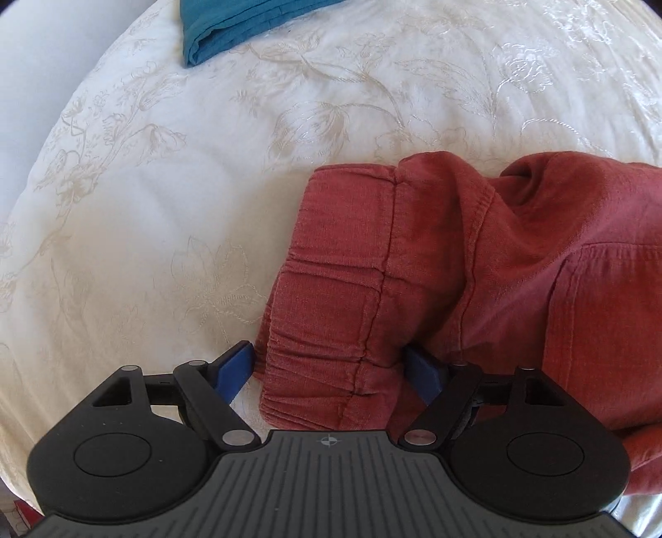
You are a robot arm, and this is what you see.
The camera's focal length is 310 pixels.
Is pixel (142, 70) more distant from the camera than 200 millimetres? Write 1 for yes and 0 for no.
1
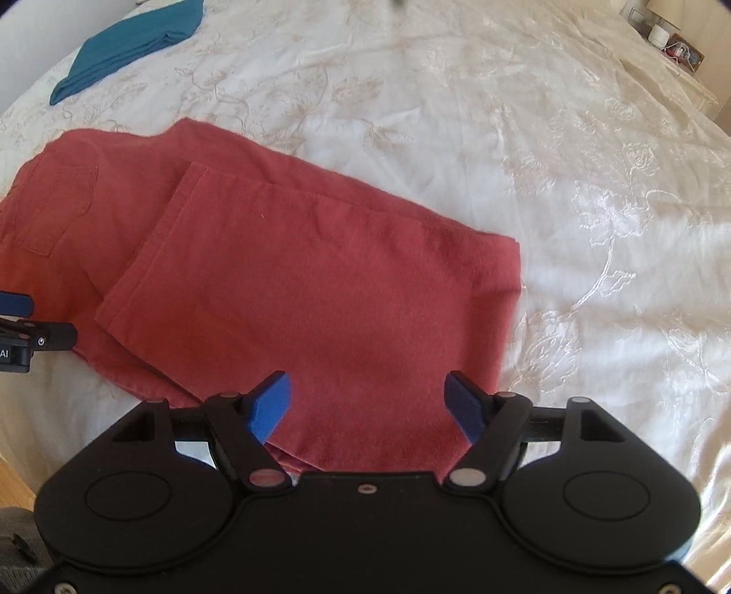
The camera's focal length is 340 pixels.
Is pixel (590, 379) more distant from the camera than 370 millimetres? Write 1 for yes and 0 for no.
0
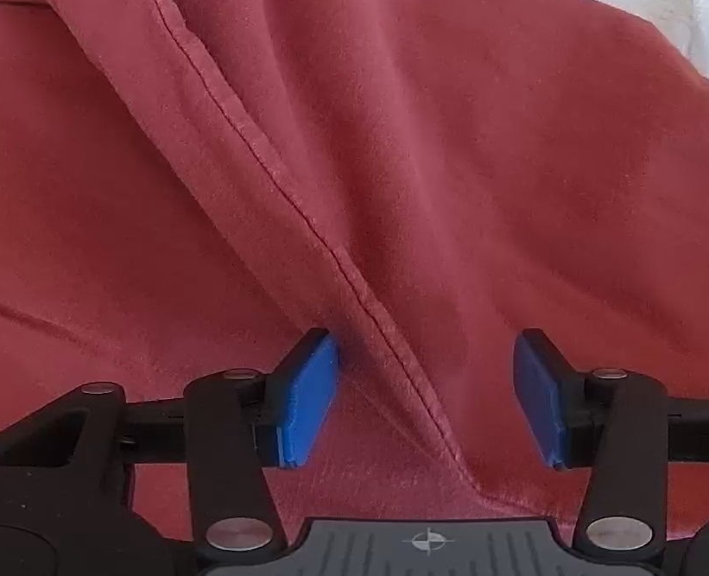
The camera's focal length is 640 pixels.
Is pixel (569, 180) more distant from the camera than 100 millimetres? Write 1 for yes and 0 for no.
1
